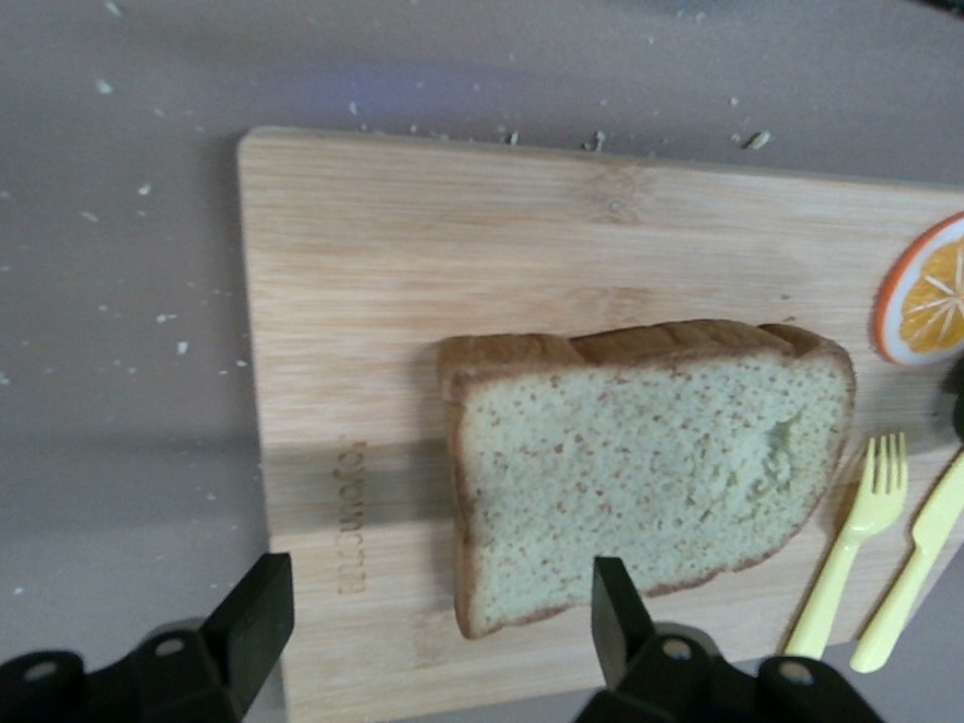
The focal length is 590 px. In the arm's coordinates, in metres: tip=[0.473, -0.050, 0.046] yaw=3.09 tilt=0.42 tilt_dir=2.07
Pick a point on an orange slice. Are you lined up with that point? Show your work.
Orange slice: at (927, 291)
Where the gripper would land: (426, 492)
Gap right in the picture ≈ 0.176 m
Gap up in the picture ≈ 0.057 m
Picture right, in the arm's axes = (cos(yaw), sin(yaw)) = (cos(3.09), sin(3.09)) = (-0.999, 0.052)
Picture up, in the arm's axes = (-sin(yaw), cos(yaw)) = (-0.052, -0.999)
Move = gap right · picture right + gap up · picture up = 0.176 · (-0.999, 0.052) + 0.057 · (-0.052, -0.999) = (-0.179, -0.048) m
New position = tip + move = (0.473, -0.050) + (-0.179, -0.048) = (0.294, -0.098) m
Length of the move = √((-0.179)² + (-0.048)²) = 0.185 m
Lined up (within 0.02 m)? 0.185 ≥ 0.02, so no
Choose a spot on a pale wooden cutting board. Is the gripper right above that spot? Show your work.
Pale wooden cutting board: at (378, 302)
Where the gripper would land: (426, 492)
Gap right in the picture ≈ -0.010 m
Gap up in the picture ≈ 0.070 m
Picture right, in the arm's axes = (cos(yaw), sin(yaw)) = (cos(3.09), sin(3.09)) = (-0.999, 0.052)
Picture up, in the arm's axes = (-sin(yaw), cos(yaw)) = (-0.052, -0.999)
Move = gap right · picture right + gap up · picture up = -0.010 · (-0.999, 0.052) + 0.070 · (-0.052, -0.999) = (0.006, -0.070) m
New position = tip + move = (0.473, -0.050) + (0.006, -0.070) = (0.479, -0.120) m
Length of the move = √(0.006² + (-0.070)²) = 0.070 m
Lined up (within 0.02 m)? 0.070 ≥ 0.02, so no
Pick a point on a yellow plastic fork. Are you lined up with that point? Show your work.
Yellow plastic fork: at (857, 544)
Where the gripper would land: (426, 492)
Gap right in the picture ≈ 0.189 m
Gap up in the picture ≈ -0.063 m
Picture right, in the arm's axes = (cos(yaw), sin(yaw)) = (cos(3.09), sin(3.09)) = (-0.999, 0.052)
Picture up, in the arm's axes = (-sin(yaw), cos(yaw)) = (-0.052, -0.999)
Move = gap right · picture right + gap up · picture up = 0.189 · (-0.999, 0.052) + (-0.063) · (-0.052, -0.999) = (-0.186, 0.073) m
New position = tip + move = (0.473, -0.050) + (-0.186, 0.073) = (0.287, 0.023) m
Length of the move = √((-0.186)² + 0.073²) = 0.200 m
Lined up (within 0.02 m)? 0.200 ≥ 0.02, so no
